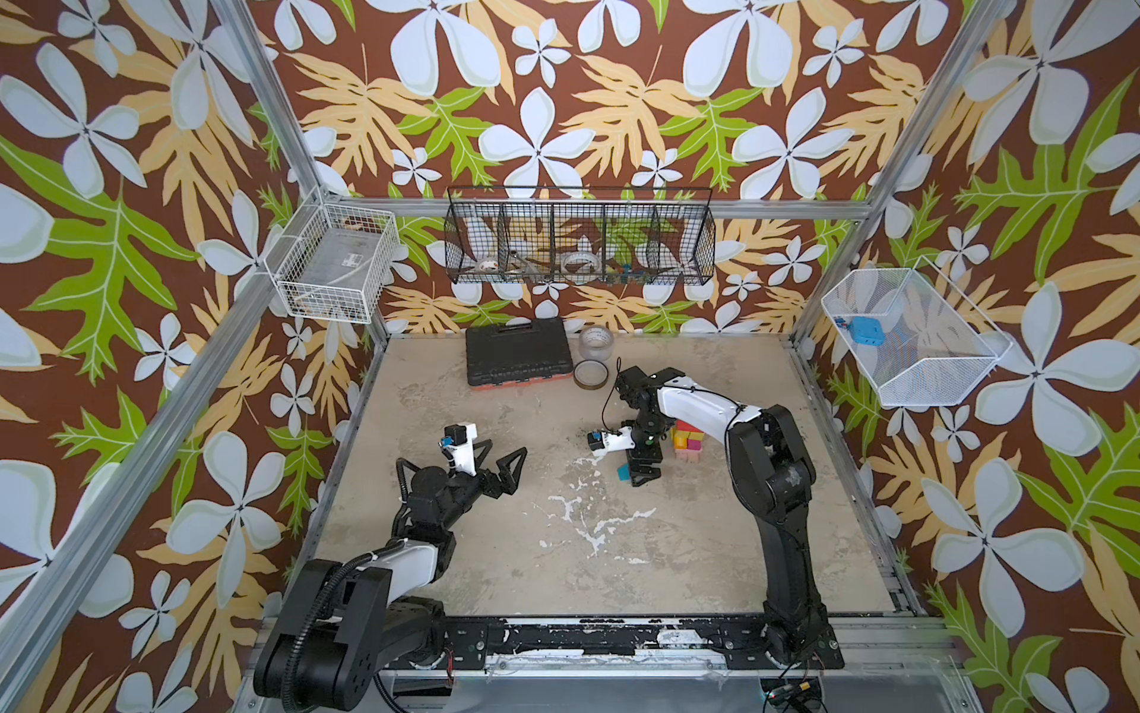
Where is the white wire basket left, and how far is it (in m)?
(335, 263), 0.876 m
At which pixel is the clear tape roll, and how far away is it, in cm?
(596, 342), 121.3 cm
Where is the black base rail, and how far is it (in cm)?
(747, 642), 75.6 cm
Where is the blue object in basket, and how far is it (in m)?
(864, 330), 0.871 m
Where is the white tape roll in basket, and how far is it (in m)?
(575, 261), 0.998 m
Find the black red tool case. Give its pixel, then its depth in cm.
(521, 353), 114.6 cm
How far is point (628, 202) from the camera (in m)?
0.936
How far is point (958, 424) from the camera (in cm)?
74.6
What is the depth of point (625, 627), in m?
0.782
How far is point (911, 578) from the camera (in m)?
0.871
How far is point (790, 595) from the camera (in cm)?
62.8
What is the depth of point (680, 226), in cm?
96.3
